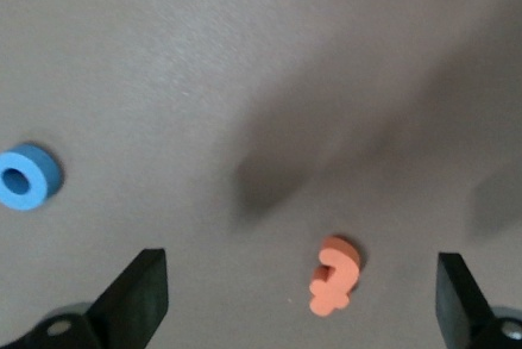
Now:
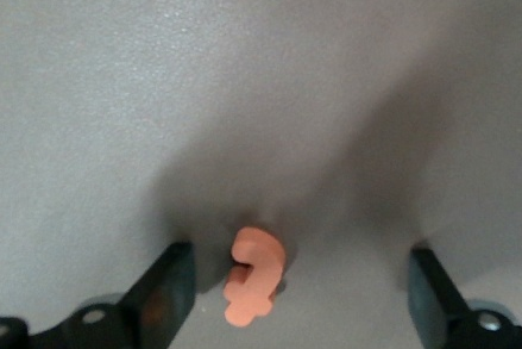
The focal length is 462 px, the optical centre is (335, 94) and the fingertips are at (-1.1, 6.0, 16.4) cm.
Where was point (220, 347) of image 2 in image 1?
[306, 332]
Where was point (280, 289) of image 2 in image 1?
[356, 287]
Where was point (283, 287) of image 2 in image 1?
[358, 286]
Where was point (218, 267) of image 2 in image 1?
[304, 266]
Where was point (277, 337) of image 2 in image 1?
[350, 326]
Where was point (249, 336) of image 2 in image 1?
[330, 324]
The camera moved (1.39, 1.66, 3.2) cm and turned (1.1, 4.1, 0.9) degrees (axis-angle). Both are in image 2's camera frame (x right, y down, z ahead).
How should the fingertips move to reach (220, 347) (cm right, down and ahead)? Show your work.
Same point in image 1: (306, 332)
Lens distortion: small
With the camera's turn undone = (306, 332) rotated by (-1.1, -4.1, -0.9) degrees = (276, 346)
Shift in x = 276 - 220 = 56 px
Pixels from centre = 276 - 335 = -59 px
Depth = (focal length × move right - pixels from centre × move ahead) / shift = (462 × 1.39 - (-59) × 3.2) / 56 = (642.18 - (-188.8)) / 56 = 830.98 / 56 = 14.8 cm
Right of the camera = (x - centre x) × depth / focal length = (220 - 335) × 14.8 / 462 = -3.7 cm
Down from the camera = (y - centre y) × depth / focal length = (347 - 94) × 14.8 / 462 = 8.1 cm
From the fingertips = (right, down, depth) - fingertips = (-3.7, 8.1, 14.8) - (-1.1, 6.0, 16.4) = (-2.6, 2.1, -1.6) cm
Between the fingers? no
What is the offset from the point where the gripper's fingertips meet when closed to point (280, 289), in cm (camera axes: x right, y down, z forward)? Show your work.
Same point in image 1: (356, 287)
Lens distortion: small
With the camera's turn undone = (356, 287) rotated by (-1.1, -4.1, -0.9) degrees = (326, 297)
Shift in x = 326 - 280 = 46 px
Pixels from centre = 326 - 335 = -9 px
Depth = (focal length × move right - pixels from centre × move ahead) / shift = (462 × 1.39 - (-9) × 3.2) / 46 = (642.18 - (-28.8)) / 46 = 670.98 / 46 = 14.6 cm
Right of the camera = (x - centre x) × depth / focal length = (280 - 335) × 14.6 / 462 = -1.7 cm
Down from the camera = (y - centre y) × depth / focal length = (289 - 94) × 14.6 / 462 = 6.2 cm
From the fingertips = (right, down, depth) - fingertips = (-1.7, 6.2, 14.6) - (-1.1, 6.0, 16.4) = (-0.6, 0.2, -1.8) cm
Between the fingers? yes
